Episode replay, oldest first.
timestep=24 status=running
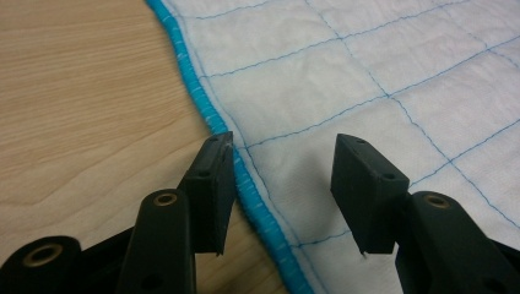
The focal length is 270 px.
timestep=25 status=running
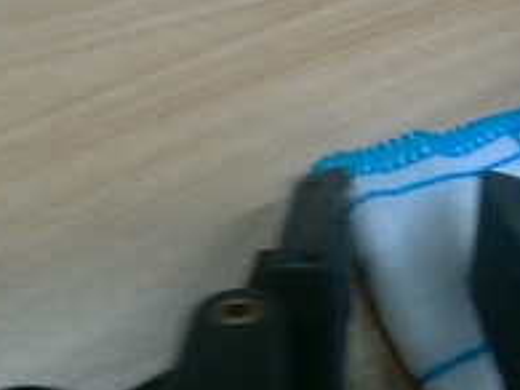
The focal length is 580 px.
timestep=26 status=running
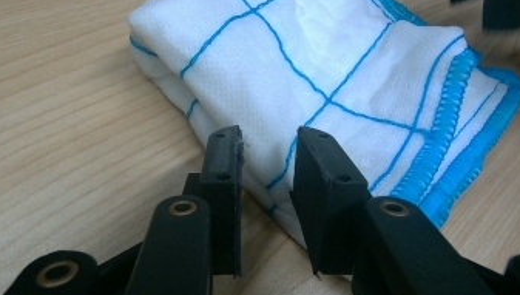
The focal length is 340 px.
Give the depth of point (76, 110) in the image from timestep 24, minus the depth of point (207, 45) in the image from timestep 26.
2.0 cm
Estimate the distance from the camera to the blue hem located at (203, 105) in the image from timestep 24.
12.6 cm
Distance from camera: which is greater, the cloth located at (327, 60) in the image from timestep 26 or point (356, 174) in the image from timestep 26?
the cloth located at (327, 60) in the image from timestep 26
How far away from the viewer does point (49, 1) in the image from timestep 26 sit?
14.6 cm
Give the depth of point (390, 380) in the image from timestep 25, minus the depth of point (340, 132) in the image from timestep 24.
-3.7 cm
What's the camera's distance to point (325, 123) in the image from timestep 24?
12.9 cm
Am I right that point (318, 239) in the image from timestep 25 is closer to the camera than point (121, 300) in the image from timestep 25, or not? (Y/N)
Y
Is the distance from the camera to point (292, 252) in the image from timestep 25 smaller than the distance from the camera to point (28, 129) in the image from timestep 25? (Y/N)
Y
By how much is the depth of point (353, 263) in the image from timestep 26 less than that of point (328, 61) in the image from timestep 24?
7.7 cm
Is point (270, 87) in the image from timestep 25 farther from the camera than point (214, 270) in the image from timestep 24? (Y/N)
Y
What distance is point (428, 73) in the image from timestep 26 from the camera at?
13.8 cm
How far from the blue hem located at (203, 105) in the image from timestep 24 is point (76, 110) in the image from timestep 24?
5.6 cm
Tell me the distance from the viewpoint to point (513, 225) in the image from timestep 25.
7.6 cm
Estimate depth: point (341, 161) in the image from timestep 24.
8.6 cm
